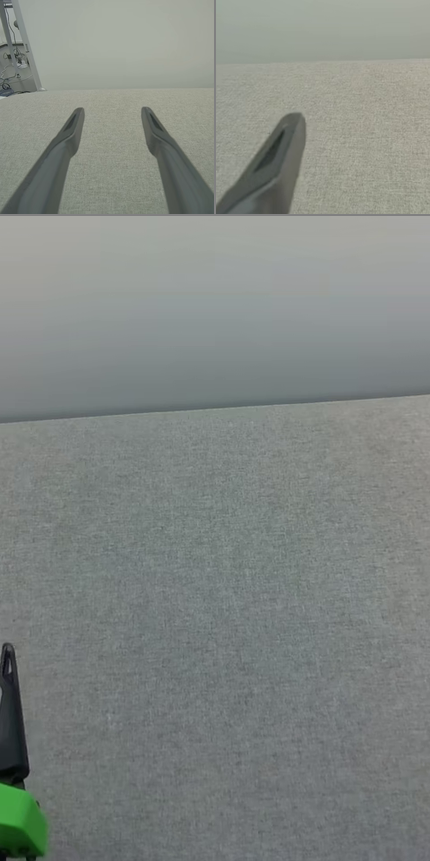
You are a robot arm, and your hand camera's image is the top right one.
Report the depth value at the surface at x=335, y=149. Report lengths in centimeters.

~32.9 centimeters

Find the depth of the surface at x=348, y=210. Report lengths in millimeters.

~273 millimeters

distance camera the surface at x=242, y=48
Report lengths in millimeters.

~787 millimeters

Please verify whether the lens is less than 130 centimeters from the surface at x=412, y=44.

yes

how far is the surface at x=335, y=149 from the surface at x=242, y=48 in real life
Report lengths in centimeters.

~51.9 centimeters

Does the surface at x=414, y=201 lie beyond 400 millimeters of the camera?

no

